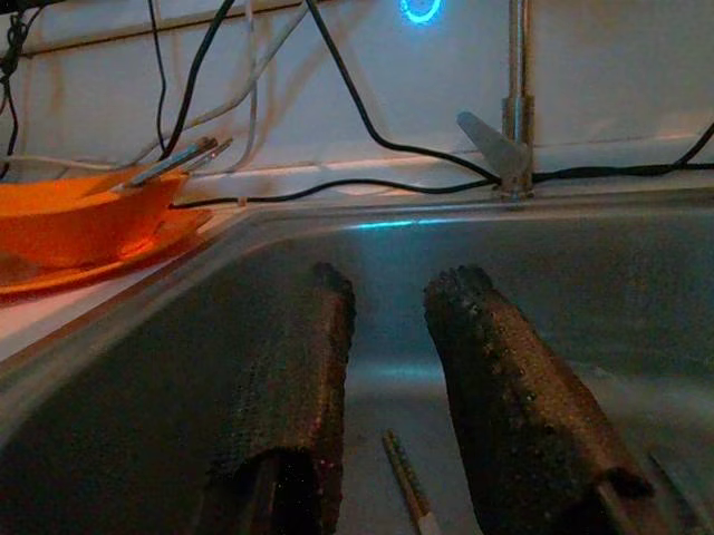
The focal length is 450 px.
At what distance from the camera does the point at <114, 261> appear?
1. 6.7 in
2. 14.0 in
2

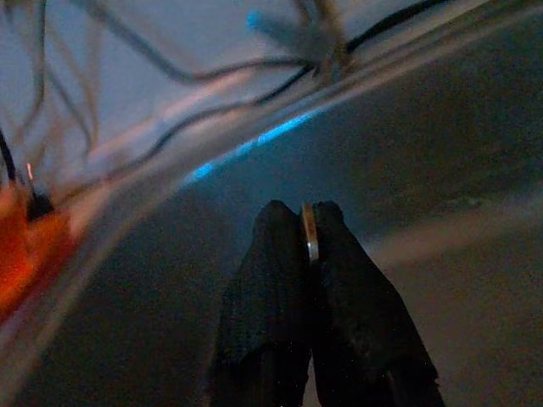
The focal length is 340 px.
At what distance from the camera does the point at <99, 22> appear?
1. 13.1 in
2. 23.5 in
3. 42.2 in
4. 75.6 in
1

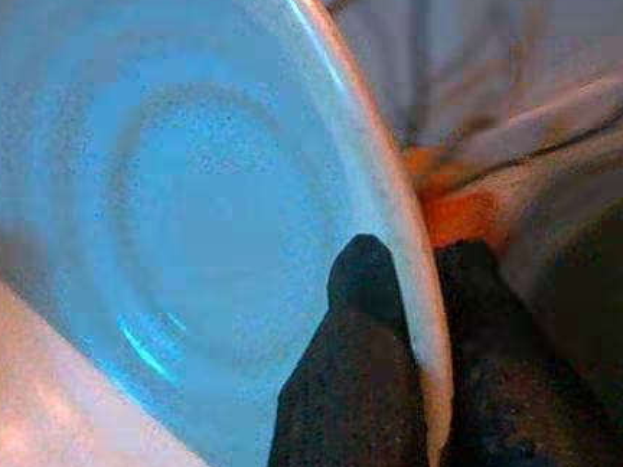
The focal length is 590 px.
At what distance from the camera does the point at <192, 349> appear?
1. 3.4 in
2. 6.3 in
2

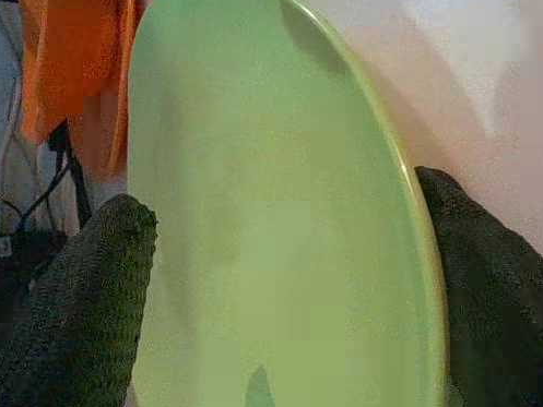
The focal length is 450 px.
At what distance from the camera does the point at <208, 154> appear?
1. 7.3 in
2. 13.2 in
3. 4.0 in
1

